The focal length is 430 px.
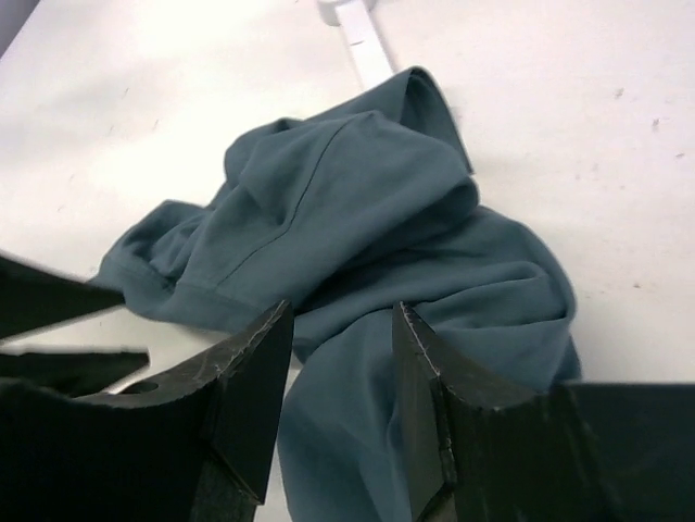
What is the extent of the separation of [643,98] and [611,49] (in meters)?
0.05

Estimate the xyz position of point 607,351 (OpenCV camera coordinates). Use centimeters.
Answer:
(14.6, 5.5, 24.7)

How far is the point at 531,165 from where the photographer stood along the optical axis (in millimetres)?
310

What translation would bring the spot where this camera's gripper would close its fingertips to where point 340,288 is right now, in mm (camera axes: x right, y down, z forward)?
(-3, -2, 86)

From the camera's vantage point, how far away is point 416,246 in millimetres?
230

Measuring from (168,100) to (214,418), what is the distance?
0.48 m

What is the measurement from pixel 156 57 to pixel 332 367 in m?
0.48

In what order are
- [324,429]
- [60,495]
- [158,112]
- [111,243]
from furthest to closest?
[158,112], [111,243], [324,429], [60,495]

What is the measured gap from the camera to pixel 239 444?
8.8cm

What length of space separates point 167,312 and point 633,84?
1.204 ft

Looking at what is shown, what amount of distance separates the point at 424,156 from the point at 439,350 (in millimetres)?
139

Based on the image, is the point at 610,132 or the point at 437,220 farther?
the point at 610,132

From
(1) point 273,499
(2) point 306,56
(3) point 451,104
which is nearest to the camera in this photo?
(1) point 273,499

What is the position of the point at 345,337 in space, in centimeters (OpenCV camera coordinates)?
(-0.6, 4.0, 21.3)

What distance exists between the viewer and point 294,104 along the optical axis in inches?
16.03

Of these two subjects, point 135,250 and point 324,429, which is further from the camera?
point 135,250

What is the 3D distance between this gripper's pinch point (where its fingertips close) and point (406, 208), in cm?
8.0

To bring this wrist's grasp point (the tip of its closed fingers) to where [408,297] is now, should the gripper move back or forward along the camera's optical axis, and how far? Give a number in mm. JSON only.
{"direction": "forward", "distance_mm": 55}

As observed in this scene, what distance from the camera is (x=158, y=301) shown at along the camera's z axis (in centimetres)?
28.6

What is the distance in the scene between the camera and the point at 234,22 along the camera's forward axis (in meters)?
0.49

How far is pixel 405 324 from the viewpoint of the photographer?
12.0cm

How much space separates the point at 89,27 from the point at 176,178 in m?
0.37

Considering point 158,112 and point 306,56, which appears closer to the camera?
point 306,56

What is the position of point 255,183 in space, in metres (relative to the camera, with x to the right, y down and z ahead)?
(-0.057, -0.042, 0.241)

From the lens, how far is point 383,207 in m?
0.21

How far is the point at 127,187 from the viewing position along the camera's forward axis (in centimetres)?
42.8

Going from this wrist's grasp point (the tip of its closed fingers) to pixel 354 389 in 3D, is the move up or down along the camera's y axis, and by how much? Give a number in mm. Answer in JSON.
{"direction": "down", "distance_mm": 45}
